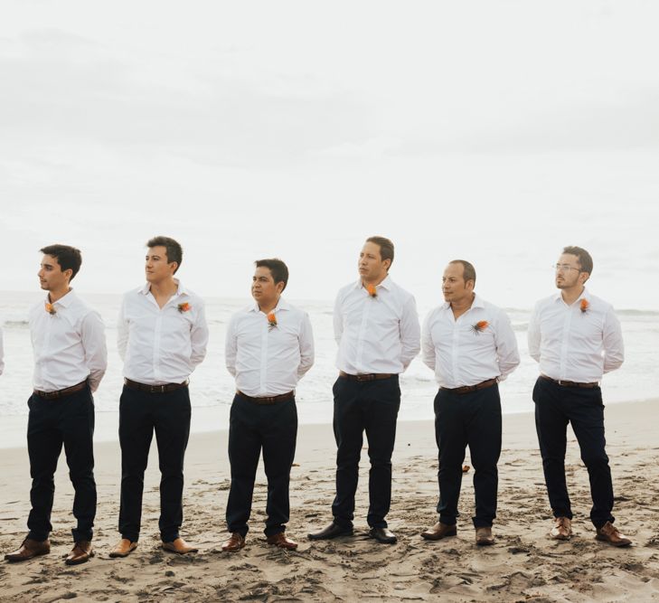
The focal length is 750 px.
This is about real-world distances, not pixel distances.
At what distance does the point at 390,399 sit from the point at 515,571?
1.38 m

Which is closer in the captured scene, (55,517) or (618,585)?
(618,585)

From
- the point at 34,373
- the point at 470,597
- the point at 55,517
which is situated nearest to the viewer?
the point at 470,597

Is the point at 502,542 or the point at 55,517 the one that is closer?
the point at 502,542

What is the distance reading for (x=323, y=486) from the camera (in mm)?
7207

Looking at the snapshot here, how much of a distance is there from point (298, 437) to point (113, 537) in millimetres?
5018

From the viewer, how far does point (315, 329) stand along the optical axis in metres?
36.3

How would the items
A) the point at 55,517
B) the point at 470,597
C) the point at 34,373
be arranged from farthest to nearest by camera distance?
the point at 55,517, the point at 34,373, the point at 470,597

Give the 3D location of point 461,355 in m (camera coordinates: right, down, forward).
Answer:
(0.93, 0.38, 5.23)

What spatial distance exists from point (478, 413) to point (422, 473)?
288 cm

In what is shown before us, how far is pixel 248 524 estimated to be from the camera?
564 cm

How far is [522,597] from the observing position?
13.5ft

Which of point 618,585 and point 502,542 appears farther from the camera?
point 502,542

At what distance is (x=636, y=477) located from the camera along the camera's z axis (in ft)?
23.7

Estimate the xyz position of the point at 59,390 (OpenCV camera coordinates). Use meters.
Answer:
(-1.75, 0.57, 4.82)

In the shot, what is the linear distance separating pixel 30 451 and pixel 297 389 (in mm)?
10337

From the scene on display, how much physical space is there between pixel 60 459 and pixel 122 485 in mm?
4055

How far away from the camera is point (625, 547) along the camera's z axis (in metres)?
4.95

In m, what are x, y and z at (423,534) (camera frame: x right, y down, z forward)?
(0.66, 1.63, 5.21)

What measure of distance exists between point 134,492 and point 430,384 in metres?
11.9

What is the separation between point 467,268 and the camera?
17.5 feet

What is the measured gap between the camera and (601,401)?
17.2 feet

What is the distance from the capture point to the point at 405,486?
7.16 m
